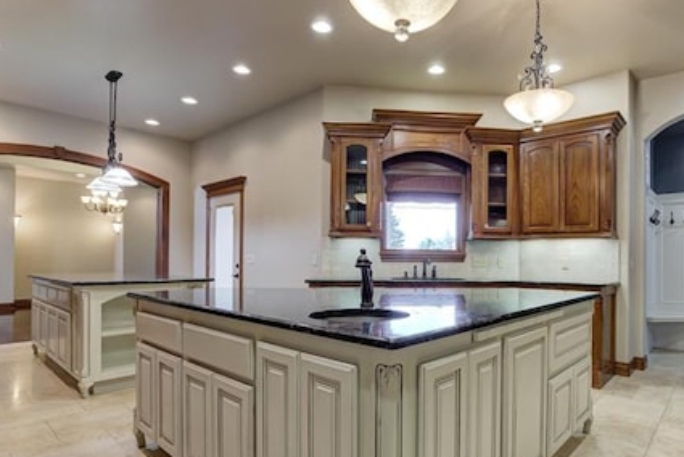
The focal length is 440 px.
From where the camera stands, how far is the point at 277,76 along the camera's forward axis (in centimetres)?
481

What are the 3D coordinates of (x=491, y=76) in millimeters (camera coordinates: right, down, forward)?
(1576, -1565, 4479)

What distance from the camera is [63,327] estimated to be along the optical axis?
13.3 ft

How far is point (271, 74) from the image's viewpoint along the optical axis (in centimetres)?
478

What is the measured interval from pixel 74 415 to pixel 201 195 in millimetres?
4478

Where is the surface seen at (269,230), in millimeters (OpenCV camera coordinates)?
(-882, 52, 5727)

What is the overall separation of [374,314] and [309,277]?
3.23 metres

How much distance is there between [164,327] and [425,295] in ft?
4.72

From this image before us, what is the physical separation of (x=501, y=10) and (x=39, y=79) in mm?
4829

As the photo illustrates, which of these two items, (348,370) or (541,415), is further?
(541,415)

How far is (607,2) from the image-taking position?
3.09 m

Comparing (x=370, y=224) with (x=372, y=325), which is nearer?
(x=372, y=325)

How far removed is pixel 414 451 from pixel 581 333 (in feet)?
5.24

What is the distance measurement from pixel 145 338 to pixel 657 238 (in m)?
5.69

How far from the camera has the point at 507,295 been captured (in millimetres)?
2474

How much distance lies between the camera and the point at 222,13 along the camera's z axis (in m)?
3.67

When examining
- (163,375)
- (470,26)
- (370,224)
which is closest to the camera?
(163,375)

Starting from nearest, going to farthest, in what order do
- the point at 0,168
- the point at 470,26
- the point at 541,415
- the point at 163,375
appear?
the point at 541,415, the point at 163,375, the point at 470,26, the point at 0,168

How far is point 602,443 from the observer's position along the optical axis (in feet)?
7.95

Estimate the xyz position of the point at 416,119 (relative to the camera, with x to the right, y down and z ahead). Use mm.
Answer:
(830, -1160, 4735)

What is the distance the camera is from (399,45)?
399 cm

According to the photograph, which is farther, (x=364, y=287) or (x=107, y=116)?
(x=107, y=116)

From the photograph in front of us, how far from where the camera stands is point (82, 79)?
17.0ft
